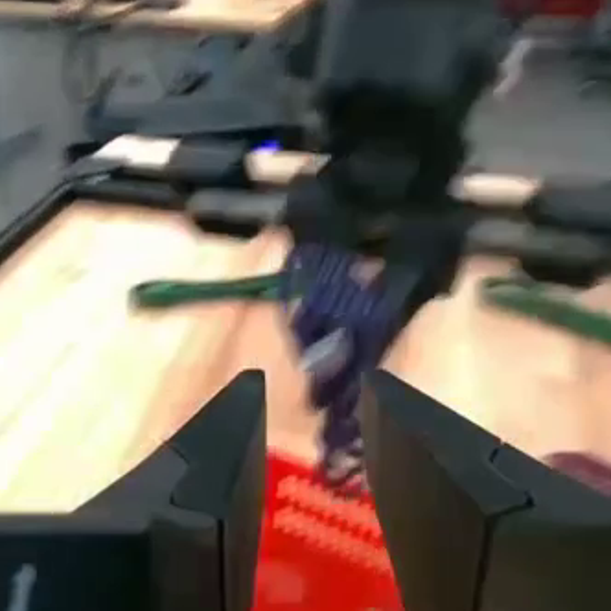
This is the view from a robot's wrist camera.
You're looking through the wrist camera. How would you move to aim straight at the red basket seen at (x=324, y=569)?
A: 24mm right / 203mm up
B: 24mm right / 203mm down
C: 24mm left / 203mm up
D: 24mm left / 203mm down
B
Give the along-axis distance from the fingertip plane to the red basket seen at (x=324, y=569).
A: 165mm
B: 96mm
A
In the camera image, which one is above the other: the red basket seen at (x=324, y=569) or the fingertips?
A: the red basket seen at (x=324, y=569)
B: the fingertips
B
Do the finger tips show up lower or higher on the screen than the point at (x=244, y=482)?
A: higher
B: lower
A
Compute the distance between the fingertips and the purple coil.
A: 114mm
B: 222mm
A
